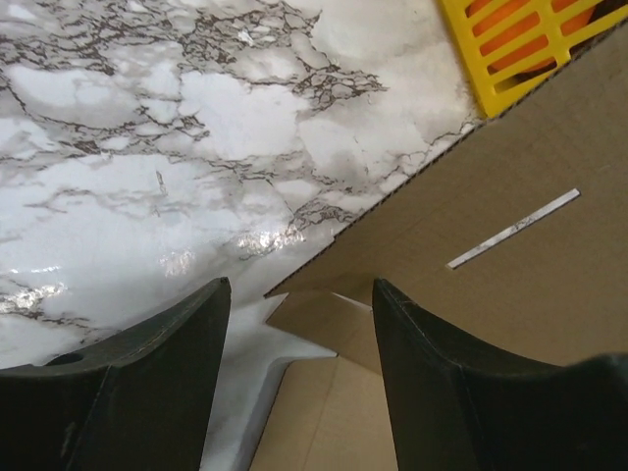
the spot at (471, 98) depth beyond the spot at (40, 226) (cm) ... 16
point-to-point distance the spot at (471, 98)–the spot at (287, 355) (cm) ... 23
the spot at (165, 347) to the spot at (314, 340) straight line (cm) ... 10
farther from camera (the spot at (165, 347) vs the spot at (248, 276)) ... spot at (248, 276)
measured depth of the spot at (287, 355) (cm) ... 17
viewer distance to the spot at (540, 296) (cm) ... 17
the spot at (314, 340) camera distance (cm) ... 18
